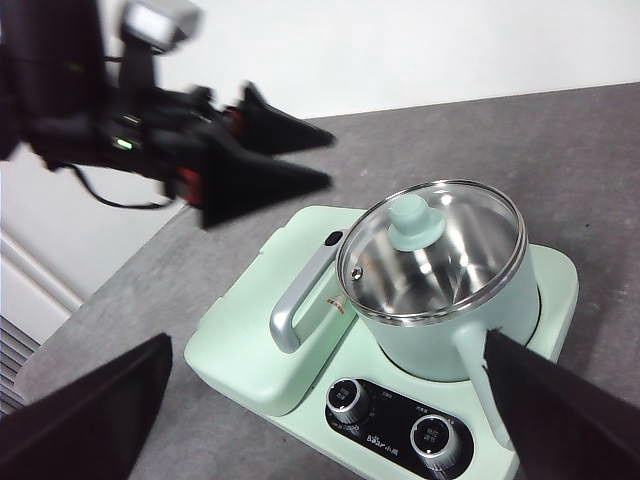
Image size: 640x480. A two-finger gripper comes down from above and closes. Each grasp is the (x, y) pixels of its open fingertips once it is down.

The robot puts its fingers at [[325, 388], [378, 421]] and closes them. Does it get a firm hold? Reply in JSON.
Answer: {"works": true}

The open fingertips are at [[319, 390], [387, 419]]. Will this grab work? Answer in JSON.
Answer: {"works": true}

